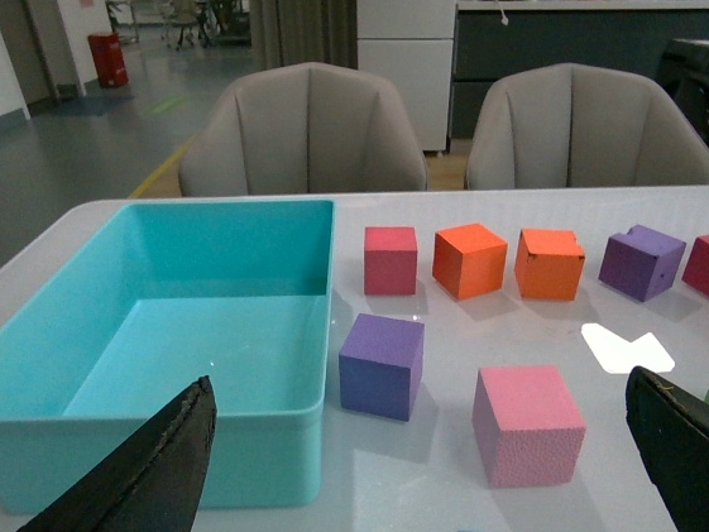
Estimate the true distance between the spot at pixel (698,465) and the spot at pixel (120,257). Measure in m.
0.549 meters
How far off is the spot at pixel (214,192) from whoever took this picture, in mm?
982 millimeters
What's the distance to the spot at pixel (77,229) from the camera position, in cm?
73.4 centimeters
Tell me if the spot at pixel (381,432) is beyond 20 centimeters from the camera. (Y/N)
Y
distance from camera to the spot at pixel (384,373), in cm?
39.0 centimeters
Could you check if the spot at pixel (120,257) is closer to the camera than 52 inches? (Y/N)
Y
